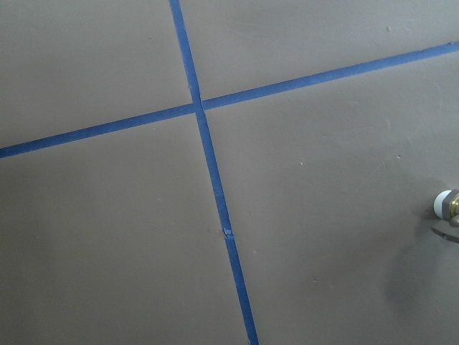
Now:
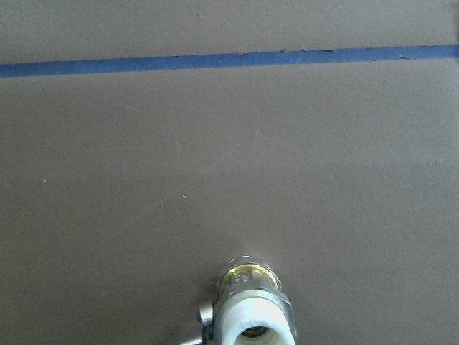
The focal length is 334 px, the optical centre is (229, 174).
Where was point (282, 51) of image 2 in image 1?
[450, 43]
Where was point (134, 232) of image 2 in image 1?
[368, 187]
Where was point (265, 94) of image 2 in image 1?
[442, 76]
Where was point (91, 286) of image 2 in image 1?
[345, 229]
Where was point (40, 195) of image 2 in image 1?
[300, 173]
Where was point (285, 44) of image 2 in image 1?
[451, 38]
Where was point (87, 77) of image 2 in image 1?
[318, 86]
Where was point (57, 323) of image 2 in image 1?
[327, 258]
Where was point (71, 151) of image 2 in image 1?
[316, 139]
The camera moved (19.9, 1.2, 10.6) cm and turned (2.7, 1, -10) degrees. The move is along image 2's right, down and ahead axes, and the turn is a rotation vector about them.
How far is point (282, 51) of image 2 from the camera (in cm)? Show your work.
Match in image 1: (450, 43)
Lens distortion: small
Corrected for the turn = (450, 43) rotated by (-2.7, -1, 10) degrees = (456, 101)
Shift in x = 456 - 282 = 174 px
Pixels from centre = 456 - 229 = 227 px
Depth = (focal length * move right - pixels from centre * move ahead) / shift = (334 * 19.9 - 227 * 10.6) / 174 = (6646.6 - 2406.2) / 174 = 4240.4 / 174 = 24.4 cm
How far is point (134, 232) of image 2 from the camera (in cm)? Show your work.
Match in image 1: (368, 187)
Lens distortion: small
Corrected for the turn = (368, 187) rotated by (-2.7, -1, 10) degrees = (356, 226)
Shift in x = 356 - 134 = 222 px
Pixels from centre = 356 - 229 = 127 px
Depth = (focal length * move right - pixels from centre * move ahead) / shift = (334 * 19.9 - 127 * 10.6) / 222 = (6646.6 - 1346.2) / 222 = 5300.4 / 222 = 23.9 cm
